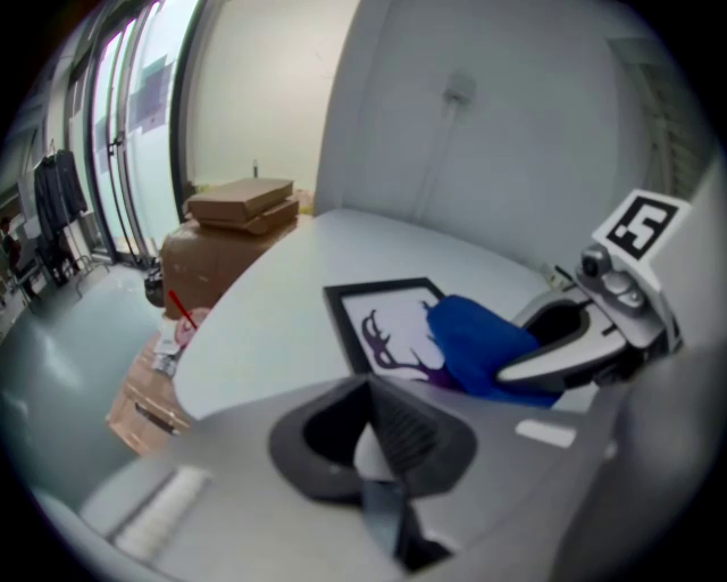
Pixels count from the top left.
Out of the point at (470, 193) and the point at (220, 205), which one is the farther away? The point at (470, 193) is further.
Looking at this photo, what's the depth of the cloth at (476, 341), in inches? It's roughly 4.5 in from the lens.
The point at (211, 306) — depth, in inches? That's 13.7 in.
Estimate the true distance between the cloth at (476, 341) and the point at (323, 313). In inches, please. Just about 5.4 in.
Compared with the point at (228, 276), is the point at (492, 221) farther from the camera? Yep.
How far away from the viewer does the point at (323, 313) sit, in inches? 6.5 in from the camera.
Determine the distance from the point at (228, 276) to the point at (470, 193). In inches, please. 29.9 in or so.
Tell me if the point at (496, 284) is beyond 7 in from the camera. Yep.
